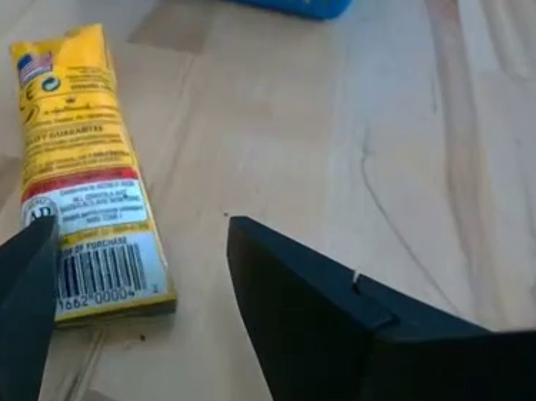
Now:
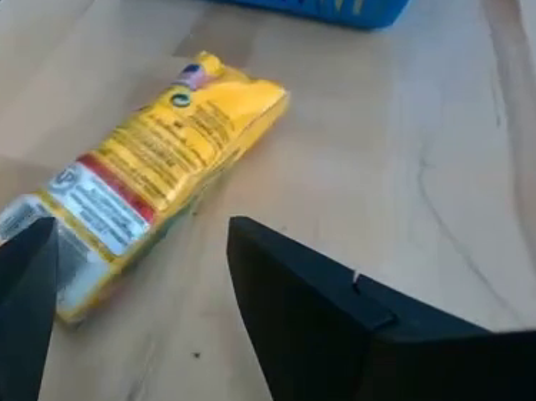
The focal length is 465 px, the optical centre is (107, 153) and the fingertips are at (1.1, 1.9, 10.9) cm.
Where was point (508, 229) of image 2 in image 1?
[440, 213]
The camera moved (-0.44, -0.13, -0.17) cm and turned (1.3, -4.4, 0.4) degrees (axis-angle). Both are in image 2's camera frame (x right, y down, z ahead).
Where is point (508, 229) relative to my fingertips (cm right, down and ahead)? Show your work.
Same point in image 1: (440, 213)
Lens distortion: small, but the shift is too small to rely on once the turn is undone
Depth by eye ≈ 12.7 cm
Right of the camera = (x − centre x) × depth / focal length = (508 − 107) × 12.7 / 465 = 11.0 cm
Down from the camera = (y − centre y) × depth / focal length = (229 − 153) × 12.7 / 465 = 2.1 cm
From the fingertips = (right, down, depth) − fingertips = (11.0, 2.1, 12.7) − (1.1, 1.9, 10.9) = (9.9, 0.2, 1.8) cm
Between the fingers? no
